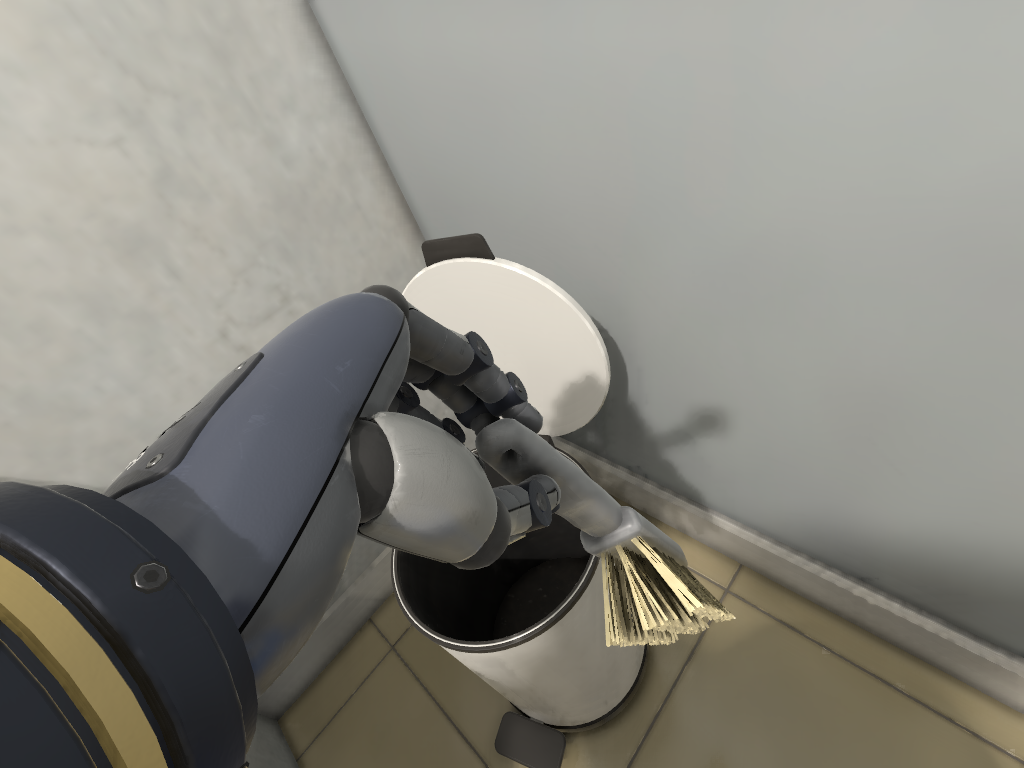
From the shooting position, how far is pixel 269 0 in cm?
50.9

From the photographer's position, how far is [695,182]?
0.373 metres

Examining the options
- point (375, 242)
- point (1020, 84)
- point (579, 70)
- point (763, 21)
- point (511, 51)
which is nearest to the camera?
point (1020, 84)

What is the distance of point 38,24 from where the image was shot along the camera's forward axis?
0.404 metres

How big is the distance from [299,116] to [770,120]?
1.697ft

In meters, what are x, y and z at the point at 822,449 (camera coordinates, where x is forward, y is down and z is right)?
(0.476, 0.067, 0.317)

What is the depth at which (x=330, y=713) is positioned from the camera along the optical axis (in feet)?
2.548

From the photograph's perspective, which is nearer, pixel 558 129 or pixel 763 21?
pixel 763 21

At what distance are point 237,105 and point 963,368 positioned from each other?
2.354ft

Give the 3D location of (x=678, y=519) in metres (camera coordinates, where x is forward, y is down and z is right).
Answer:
(0.774, 0.225, 0.276)

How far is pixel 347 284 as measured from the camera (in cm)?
66.3

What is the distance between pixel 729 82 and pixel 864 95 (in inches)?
3.12

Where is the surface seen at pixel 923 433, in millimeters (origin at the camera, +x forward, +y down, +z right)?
(390, 41, 343)

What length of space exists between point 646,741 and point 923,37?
754mm

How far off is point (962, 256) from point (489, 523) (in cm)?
35.2

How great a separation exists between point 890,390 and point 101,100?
29.71 inches

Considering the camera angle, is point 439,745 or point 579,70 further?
point 439,745

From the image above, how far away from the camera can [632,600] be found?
289mm

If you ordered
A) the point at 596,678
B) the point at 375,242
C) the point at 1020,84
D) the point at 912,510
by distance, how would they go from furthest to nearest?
the point at 375,242
the point at 596,678
the point at 912,510
the point at 1020,84

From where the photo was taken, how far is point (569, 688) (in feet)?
1.753

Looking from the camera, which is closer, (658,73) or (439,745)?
(658,73)

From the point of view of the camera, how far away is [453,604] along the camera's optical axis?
64.4 centimetres

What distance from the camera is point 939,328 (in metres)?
0.327
